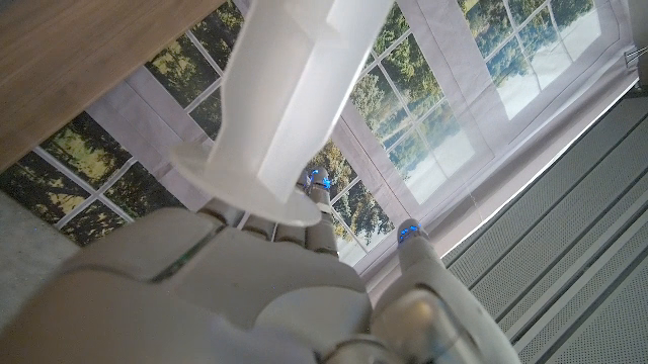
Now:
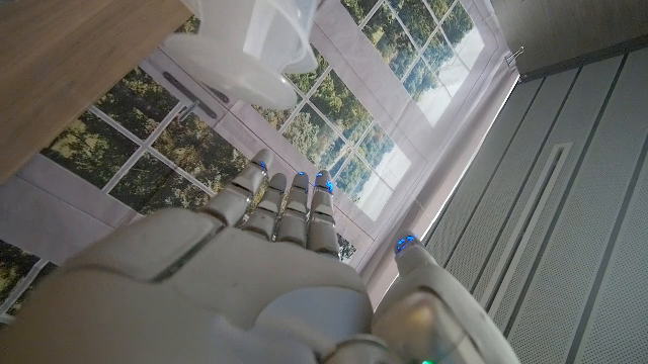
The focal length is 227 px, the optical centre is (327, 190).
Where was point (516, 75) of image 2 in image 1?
[634, 78]
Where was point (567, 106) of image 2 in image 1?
out of view
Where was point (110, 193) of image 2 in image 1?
[190, 114]
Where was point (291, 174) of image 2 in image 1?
[347, 135]
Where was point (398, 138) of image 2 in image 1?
[466, 122]
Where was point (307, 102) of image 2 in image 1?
[378, 64]
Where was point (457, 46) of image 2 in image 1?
[564, 29]
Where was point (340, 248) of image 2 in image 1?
[379, 221]
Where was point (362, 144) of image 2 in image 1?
[426, 120]
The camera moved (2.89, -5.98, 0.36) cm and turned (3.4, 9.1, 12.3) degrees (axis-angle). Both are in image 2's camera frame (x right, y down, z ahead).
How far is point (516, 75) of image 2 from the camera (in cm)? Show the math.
Same point in image 1: (634, 78)
Lens distortion: small, but non-square pixels can throw off triangulation
Depth by eye ≈ 95.6 cm
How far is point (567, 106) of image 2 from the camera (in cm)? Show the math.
Same point in image 1: out of view, so can't triangulate
Depth by eye ≈ 145.6 cm
